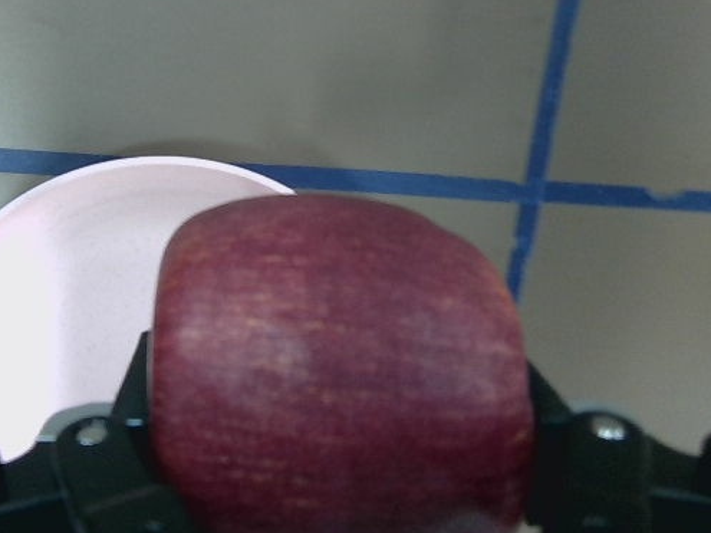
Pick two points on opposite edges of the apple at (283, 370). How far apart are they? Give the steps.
Real size ≈ 6.7 cm
Opposite edges: (150, 370), (526, 370)
Size in pixels = 526 − 150 = 376 px
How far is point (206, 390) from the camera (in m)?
0.11
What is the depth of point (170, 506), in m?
0.08
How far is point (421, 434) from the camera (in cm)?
10.7
